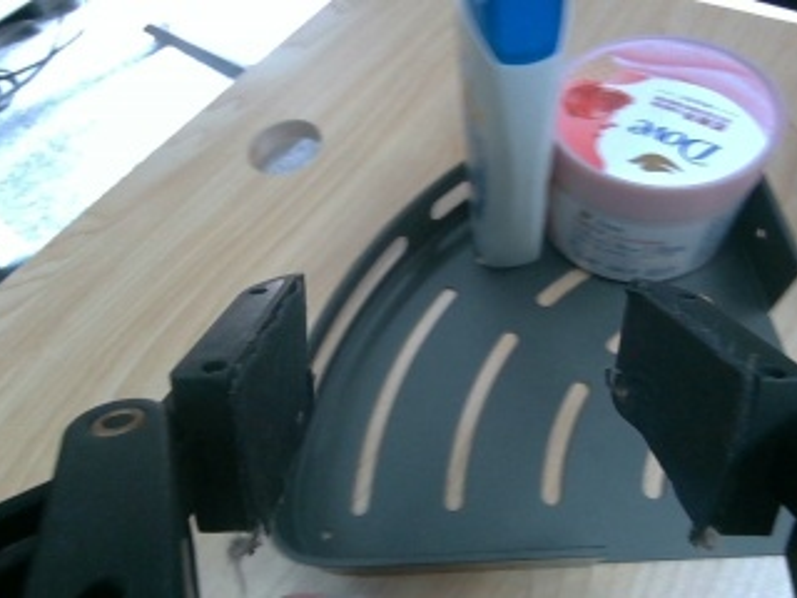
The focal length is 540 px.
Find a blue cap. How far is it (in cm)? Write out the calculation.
Location: (519, 23)
Edges: (481, 32), (561, 32)
Apparent size = 561 - 481 = 80 px
Actual size ≈ 2.4 cm
Distance = focal length · actual size / apparent size = 540 · 2.4 / 80 = 16.2 cm
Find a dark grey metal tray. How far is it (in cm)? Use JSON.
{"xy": [464, 347], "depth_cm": 26.4}
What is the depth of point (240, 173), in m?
0.352
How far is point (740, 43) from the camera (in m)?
0.347
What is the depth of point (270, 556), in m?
0.229
